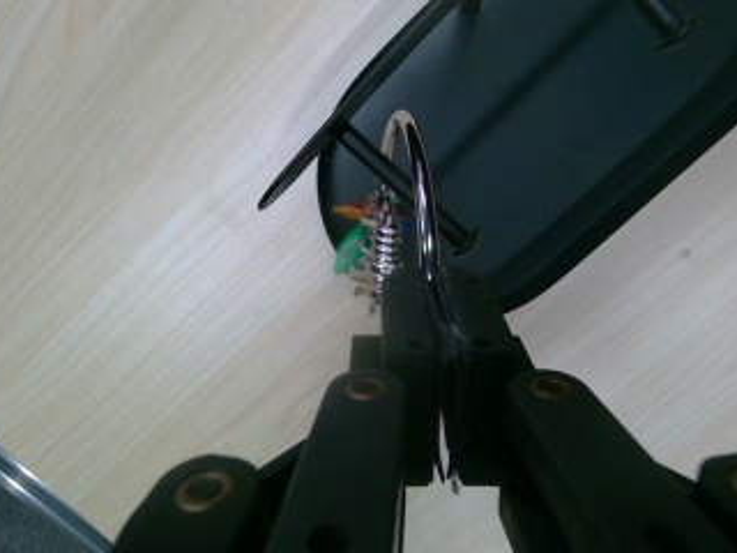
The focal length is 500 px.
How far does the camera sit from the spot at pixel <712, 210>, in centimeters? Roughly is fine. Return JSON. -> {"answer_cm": 29}
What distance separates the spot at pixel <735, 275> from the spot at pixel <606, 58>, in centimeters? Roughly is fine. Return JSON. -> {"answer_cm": 15}
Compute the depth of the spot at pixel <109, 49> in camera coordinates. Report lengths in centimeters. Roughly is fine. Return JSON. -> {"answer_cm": 28}
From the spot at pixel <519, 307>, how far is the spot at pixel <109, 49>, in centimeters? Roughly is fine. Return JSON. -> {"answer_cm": 28}
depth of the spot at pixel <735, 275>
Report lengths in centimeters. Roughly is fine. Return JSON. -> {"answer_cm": 29}
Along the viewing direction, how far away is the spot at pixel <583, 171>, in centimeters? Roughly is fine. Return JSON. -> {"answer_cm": 28}
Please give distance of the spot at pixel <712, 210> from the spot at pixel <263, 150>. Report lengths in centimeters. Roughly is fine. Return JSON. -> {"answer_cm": 27}
